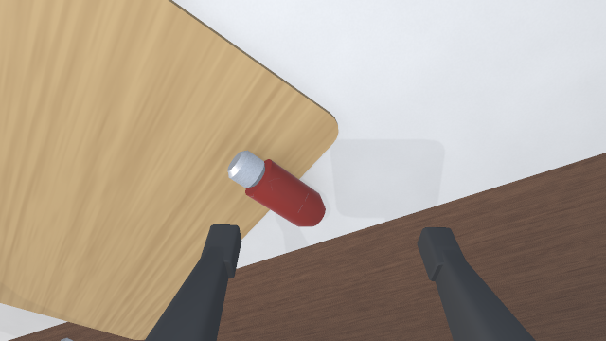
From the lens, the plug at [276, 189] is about 6 in away.
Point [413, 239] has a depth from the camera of 62 in.
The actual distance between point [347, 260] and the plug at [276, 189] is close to 65 in.
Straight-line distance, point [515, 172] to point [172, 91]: 7 in.
